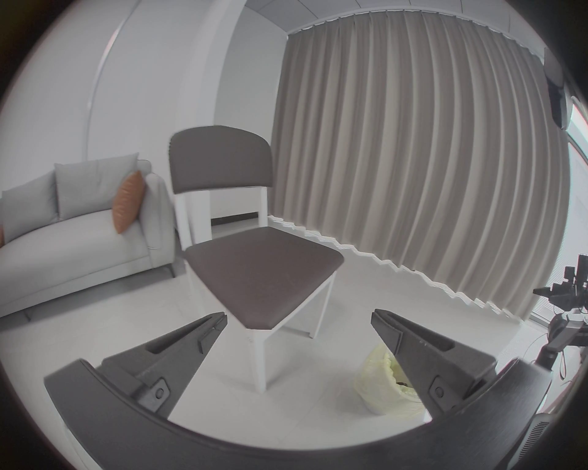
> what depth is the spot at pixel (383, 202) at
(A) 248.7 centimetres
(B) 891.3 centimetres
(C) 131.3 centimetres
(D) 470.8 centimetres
(C) 131.3 centimetres
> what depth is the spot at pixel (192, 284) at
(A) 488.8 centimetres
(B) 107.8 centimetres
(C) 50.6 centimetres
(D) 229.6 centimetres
(C) 50.6 centimetres
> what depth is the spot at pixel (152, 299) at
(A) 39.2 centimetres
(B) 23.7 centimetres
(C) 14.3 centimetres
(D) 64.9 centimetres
(D) 64.9 centimetres
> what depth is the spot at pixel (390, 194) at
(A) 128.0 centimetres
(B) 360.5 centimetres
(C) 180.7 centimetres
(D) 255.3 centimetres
(A) 128.0 centimetres
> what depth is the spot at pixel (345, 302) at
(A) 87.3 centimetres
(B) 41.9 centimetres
(A) 87.3 centimetres
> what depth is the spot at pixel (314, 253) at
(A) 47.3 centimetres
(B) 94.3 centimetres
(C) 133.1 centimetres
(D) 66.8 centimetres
(A) 47.3 centimetres
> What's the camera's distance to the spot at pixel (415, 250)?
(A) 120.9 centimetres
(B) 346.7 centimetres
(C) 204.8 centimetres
(A) 120.9 centimetres
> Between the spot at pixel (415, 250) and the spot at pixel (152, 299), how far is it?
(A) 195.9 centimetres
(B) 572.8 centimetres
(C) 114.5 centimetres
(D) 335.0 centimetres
(A) 195.9 centimetres
